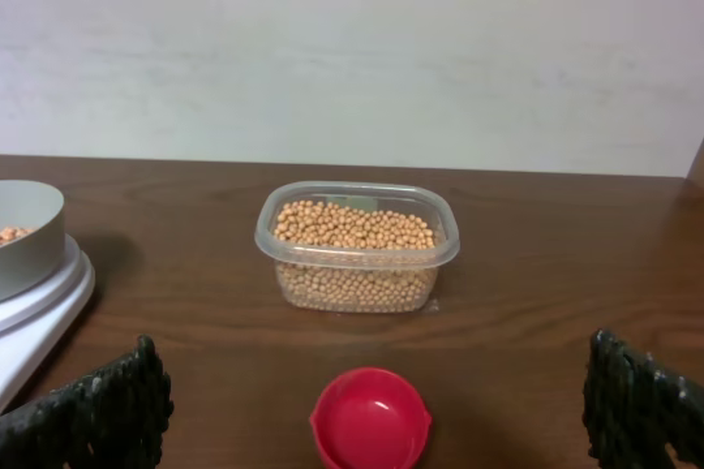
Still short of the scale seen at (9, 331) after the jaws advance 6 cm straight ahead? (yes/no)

Yes.

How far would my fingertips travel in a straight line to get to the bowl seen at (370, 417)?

17.5 cm.

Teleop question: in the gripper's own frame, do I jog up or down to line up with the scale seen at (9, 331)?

Down.

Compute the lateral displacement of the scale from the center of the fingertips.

Left 24.6 cm.

